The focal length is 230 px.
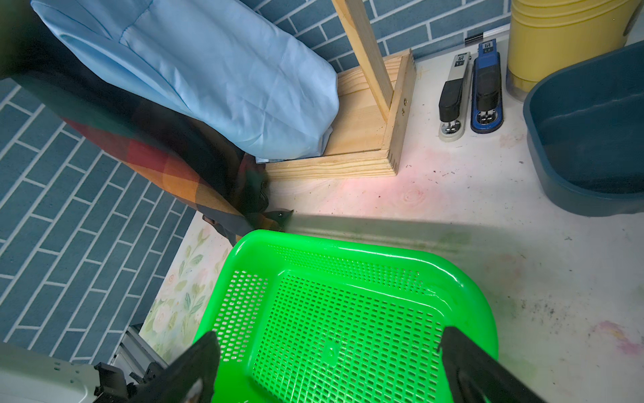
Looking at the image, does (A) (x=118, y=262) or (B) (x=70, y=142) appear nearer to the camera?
(B) (x=70, y=142)

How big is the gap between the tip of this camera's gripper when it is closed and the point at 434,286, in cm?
19.9

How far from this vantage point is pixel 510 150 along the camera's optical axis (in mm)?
321

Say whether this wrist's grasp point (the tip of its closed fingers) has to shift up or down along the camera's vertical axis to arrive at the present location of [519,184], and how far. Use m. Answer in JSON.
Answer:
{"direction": "up", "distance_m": 0.081}

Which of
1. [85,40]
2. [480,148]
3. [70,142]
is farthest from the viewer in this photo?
[70,142]

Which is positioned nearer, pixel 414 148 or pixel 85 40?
pixel 85 40

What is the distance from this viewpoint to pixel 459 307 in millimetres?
231

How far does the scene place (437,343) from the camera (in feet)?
0.91

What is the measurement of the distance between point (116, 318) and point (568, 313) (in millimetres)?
942

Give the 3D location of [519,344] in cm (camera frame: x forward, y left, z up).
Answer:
(23.9, -20.5, -13.3)

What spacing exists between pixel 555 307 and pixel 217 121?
1.570 ft

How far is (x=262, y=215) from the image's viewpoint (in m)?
0.47

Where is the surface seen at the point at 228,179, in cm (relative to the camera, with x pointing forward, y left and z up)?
(51.5, 22.0, 6.2)

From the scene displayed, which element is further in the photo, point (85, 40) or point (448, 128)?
point (448, 128)

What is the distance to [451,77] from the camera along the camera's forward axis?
36.6 cm

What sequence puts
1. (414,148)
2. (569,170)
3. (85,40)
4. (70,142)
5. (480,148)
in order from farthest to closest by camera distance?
(70,142)
(414,148)
(480,148)
(569,170)
(85,40)

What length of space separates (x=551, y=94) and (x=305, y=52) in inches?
15.10

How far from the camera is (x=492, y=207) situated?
30.3 centimetres

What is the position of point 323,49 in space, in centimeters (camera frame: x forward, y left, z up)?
(55.9, 0.4, 36.7)

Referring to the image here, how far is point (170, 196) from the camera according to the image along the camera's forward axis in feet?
2.40

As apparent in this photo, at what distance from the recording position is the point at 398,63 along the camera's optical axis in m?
0.44

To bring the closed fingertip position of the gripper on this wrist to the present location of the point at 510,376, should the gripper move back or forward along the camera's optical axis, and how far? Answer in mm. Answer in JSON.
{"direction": "back", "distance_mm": 28}

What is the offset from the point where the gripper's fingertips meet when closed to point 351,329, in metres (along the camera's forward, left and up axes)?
(0.233, -0.038, -0.112)

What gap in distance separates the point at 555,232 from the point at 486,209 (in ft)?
0.23

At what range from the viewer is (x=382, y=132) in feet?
1.48

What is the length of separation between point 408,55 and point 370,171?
224 mm

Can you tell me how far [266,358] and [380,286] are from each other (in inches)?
8.85
